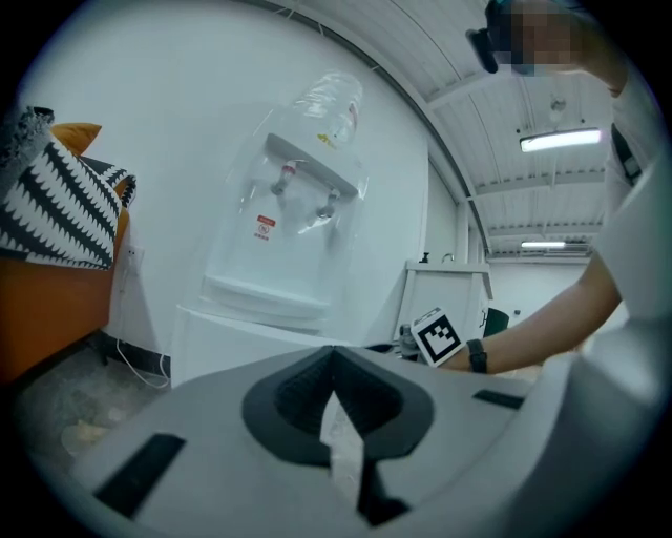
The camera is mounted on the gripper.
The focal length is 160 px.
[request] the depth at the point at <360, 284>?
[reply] 79.4 centimeters
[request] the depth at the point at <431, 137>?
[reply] 153.7 centimeters
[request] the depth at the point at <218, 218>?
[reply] 21.4 centimeters
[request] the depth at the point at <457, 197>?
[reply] 234.5 centimeters
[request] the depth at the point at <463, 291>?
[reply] 72.2 centimeters
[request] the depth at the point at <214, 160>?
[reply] 42.2 centimeters
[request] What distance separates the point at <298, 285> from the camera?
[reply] 32.5 centimeters
